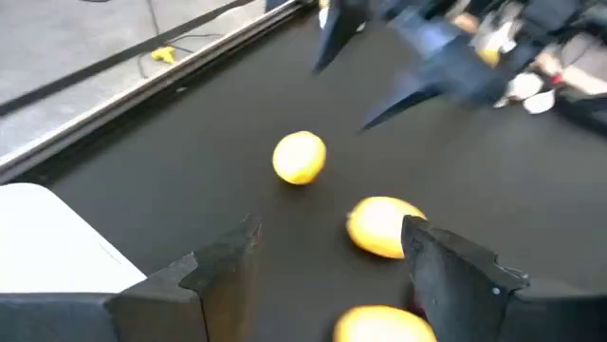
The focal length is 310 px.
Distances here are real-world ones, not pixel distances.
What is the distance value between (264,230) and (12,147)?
142.3 centimetres

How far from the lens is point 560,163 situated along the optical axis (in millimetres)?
457

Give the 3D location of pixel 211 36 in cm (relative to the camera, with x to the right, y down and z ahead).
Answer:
(-57.7, -84.4, 187.4)

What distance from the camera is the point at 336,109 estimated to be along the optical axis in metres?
0.42

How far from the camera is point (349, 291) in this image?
28.9 centimetres

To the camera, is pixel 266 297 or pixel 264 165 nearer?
pixel 266 297

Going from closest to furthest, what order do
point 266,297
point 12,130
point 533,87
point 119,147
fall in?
1. point 266,297
2. point 119,147
3. point 533,87
4. point 12,130

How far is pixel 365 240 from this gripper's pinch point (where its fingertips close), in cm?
19.0

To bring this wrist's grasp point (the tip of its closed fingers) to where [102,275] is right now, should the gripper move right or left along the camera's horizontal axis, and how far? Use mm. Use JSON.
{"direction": "left", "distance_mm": 150}

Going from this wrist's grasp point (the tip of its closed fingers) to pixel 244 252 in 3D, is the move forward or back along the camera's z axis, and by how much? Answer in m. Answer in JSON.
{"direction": "back", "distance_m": 0.031}

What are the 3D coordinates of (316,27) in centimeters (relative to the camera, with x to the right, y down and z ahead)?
(1.8, -25.5, 53.1)

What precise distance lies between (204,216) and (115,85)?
151.7cm

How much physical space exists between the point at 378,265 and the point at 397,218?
58mm

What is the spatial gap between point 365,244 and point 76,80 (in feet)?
5.65

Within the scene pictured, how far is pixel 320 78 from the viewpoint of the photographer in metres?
0.45

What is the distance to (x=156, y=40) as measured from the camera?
5.707 feet

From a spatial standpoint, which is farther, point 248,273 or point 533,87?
point 533,87

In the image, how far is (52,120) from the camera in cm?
129.6

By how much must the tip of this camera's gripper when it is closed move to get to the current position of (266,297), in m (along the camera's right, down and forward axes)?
(-0.045, 0.090, 0.162)

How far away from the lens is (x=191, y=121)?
362mm

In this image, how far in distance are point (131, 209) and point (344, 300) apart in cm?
21.9

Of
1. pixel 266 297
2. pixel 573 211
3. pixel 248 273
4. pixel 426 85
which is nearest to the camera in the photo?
pixel 248 273

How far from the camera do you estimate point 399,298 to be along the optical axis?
0.962 feet

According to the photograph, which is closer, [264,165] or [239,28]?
[264,165]

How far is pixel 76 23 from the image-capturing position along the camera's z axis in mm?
1686

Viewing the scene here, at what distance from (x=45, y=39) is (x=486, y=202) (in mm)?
2100

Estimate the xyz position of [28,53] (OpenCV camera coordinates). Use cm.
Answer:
(-136.0, -59.2, 149.3)
